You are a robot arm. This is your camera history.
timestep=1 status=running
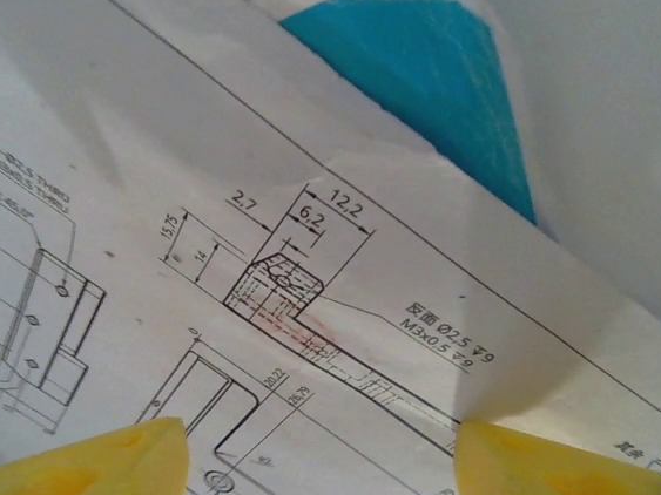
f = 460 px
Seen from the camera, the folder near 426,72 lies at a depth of 6.1 centimetres.
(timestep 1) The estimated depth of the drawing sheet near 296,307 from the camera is 8.6 centimetres.
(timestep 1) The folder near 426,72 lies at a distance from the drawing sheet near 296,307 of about 4.6 centimetres.
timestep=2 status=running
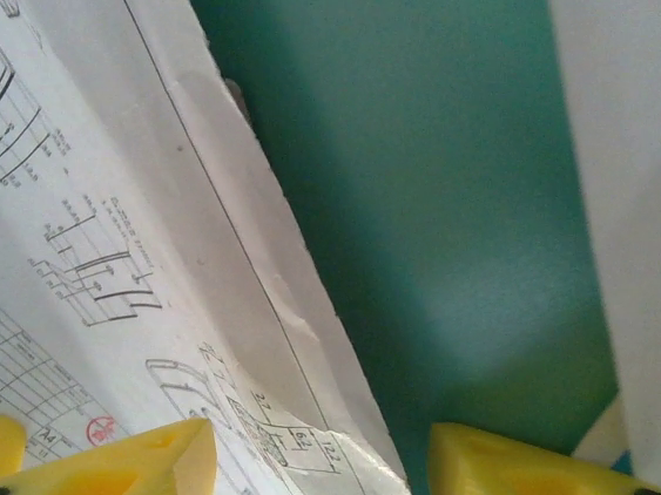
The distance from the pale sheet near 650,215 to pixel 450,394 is 4.6 centimetres.
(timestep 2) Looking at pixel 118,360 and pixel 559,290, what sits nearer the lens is pixel 559,290.
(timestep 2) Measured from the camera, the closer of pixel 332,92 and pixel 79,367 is pixel 332,92.
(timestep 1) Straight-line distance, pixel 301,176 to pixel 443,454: 6.4 centimetres.
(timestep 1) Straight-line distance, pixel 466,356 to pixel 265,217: 4.3 centimetres.
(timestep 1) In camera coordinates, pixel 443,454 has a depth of 9.4 centimetres.
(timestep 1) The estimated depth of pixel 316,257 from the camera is 8.0 centimetres.
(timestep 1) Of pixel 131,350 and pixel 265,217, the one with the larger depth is pixel 131,350.
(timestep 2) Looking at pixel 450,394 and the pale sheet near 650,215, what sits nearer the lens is the pale sheet near 650,215.
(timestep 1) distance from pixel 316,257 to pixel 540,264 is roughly 3.5 centimetres
